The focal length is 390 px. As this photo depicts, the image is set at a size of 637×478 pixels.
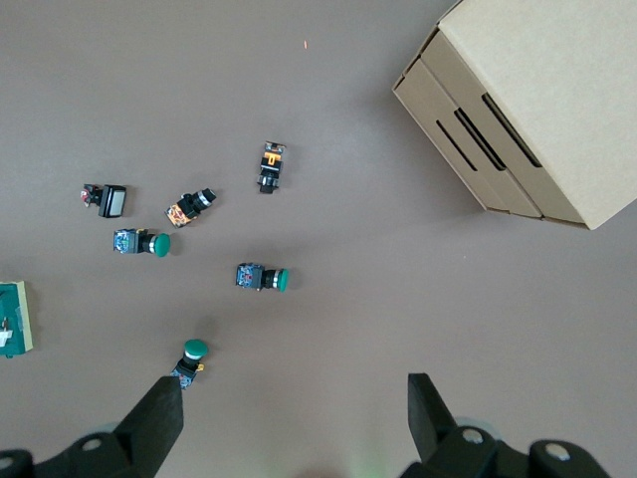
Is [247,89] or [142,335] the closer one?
[247,89]

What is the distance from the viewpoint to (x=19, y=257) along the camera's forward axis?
0.633 meters

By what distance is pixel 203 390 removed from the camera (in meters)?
0.666

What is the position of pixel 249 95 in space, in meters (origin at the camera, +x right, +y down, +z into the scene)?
(-0.110, -0.223, 0.589)

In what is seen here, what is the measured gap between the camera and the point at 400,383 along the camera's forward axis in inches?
25.96

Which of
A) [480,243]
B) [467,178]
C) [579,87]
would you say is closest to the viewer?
[579,87]

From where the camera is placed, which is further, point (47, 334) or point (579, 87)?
point (47, 334)

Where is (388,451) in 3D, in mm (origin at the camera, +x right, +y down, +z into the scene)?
(120, 375, 679)

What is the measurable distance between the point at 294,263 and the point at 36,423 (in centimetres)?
54.7

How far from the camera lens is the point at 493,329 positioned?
64.1 cm

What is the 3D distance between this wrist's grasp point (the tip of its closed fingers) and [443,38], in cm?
32.8

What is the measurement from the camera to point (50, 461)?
10.6 cm

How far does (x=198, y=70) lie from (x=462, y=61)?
1.334 feet

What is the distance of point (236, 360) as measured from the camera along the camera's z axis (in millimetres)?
657

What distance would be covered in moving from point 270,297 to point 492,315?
1.214ft

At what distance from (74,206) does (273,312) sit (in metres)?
0.366

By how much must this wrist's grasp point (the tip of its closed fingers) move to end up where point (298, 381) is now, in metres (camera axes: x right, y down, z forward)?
(-0.028, 0.183, 0.497)

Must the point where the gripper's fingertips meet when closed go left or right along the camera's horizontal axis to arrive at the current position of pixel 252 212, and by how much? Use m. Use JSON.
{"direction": "left", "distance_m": 0.099}

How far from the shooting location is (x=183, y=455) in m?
0.685

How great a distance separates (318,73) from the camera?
22.97 inches

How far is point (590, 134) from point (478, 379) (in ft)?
1.494

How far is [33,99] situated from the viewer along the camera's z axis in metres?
0.594

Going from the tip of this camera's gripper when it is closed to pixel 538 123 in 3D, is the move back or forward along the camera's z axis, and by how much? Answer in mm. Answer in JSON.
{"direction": "forward", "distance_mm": 185}

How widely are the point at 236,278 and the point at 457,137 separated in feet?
1.298

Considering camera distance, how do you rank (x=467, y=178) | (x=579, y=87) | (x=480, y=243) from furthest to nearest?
(x=480, y=243)
(x=467, y=178)
(x=579, y=87)

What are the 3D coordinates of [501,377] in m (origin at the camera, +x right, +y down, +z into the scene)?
(0.309, 0.235, 0.655)
